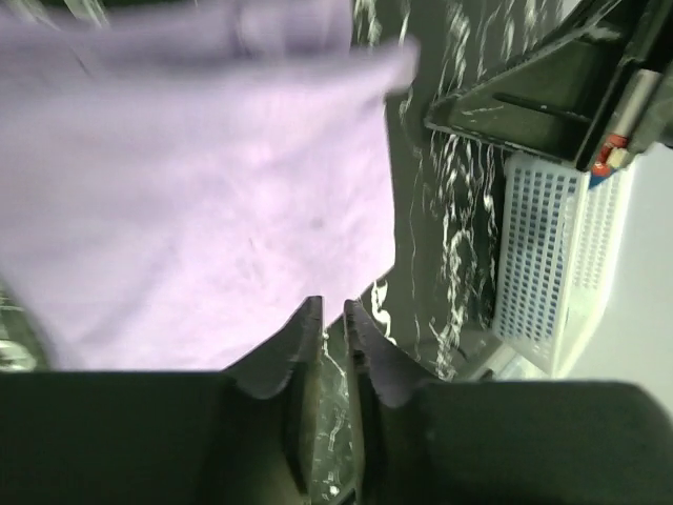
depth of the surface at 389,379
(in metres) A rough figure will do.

~0.08 metres

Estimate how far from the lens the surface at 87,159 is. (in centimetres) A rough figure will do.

~17 centimetres

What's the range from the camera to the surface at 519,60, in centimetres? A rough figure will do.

~21 centimetres

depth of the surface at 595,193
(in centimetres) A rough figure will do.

~62 centimetres

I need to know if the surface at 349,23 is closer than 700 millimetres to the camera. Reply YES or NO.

YES

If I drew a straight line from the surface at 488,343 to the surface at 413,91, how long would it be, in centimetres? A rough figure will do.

~43 centimetres

